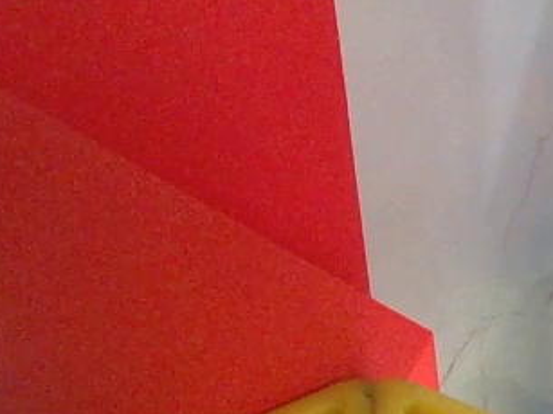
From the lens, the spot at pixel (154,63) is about 8.2 cm away.
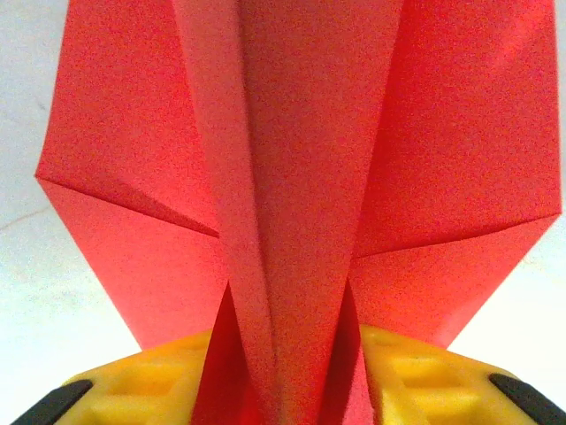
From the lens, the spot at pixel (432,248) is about 8.8 cm away.
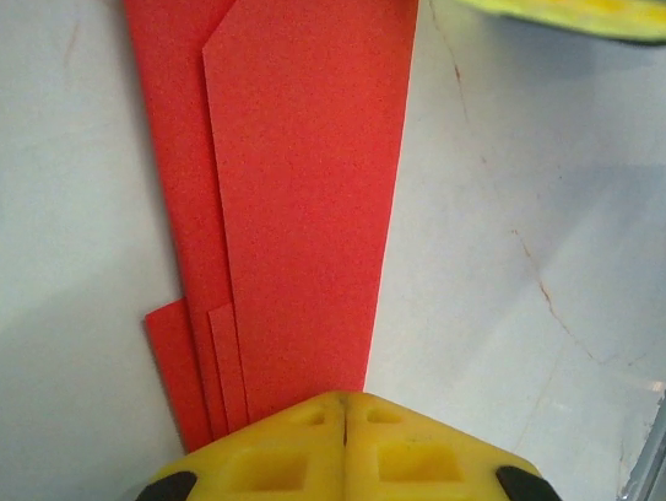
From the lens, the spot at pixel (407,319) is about 10.9 cm away.
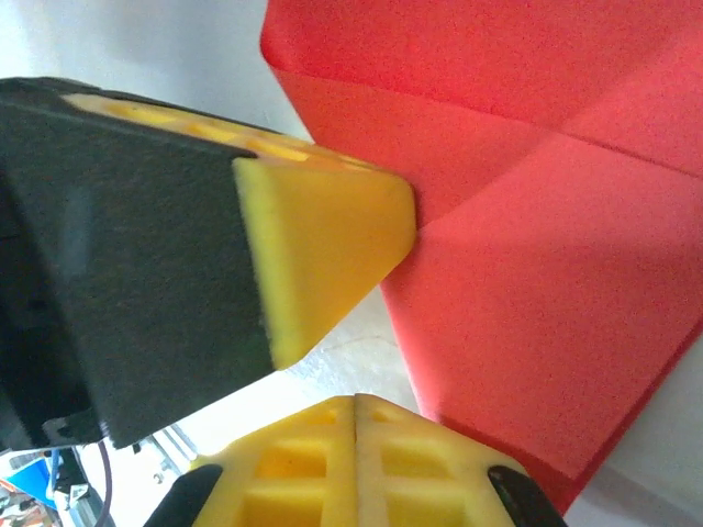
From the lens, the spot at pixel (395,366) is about 11.1 cm away.
